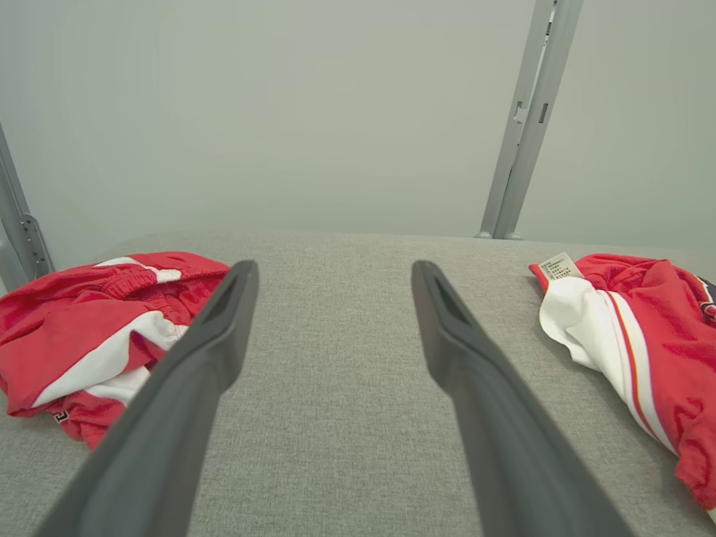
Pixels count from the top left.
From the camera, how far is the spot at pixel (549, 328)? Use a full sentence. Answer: The spot at pixel (549, 328) lies at roughly 33.2 cm from the camera.
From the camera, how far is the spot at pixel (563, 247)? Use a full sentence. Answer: The spot at pixel (563, 247) lies at roughly 51.4 cm from the camera.
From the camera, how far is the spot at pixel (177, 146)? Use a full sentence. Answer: The spot at pixel (177, 146) lies at roughly 69.2 cm from the camera.
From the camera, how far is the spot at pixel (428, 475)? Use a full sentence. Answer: The spot at pixel (428, 475) lies at roughly 23.4 cm from the camera.
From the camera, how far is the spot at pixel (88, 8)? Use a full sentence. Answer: The spot at pixel (88, 8) lies at roughly 56.1 cm from the camera.
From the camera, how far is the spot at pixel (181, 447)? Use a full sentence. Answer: The spot at pixel (181, 447) lies at roughly 6.2 cm from the camera.
